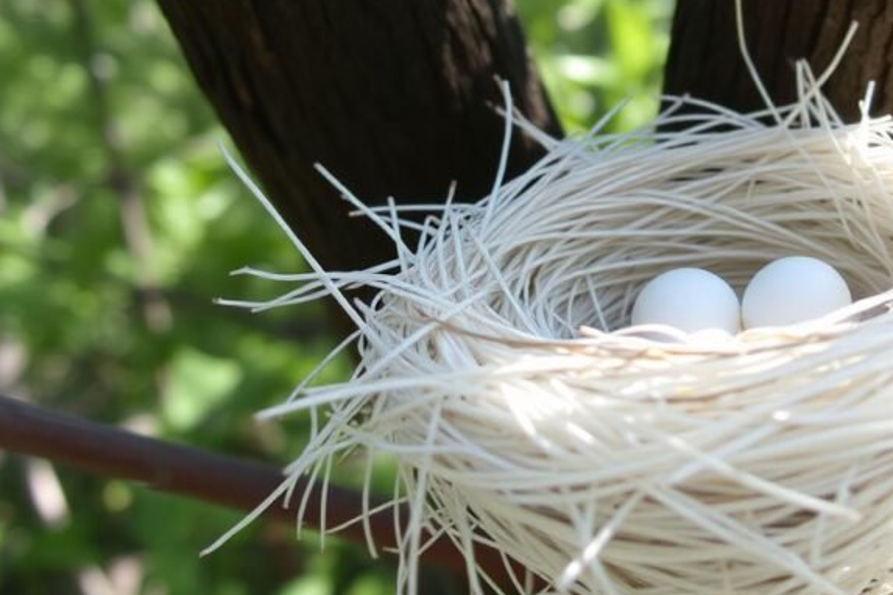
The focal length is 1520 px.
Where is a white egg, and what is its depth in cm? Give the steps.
Location: (688, 301)
Endpoints: (636, 299), (741, 304)
Apparent size = sqrt((741 - 636)**2 + (304 - 299)**2) = 105 px
True size ~ 2.2 cm
Depth = focal length * true size / apparent size = 1520 * 2.2 / 105 = 31.8 cm
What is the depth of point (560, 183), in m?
0.308
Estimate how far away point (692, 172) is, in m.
0.326
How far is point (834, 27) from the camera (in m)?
0.306
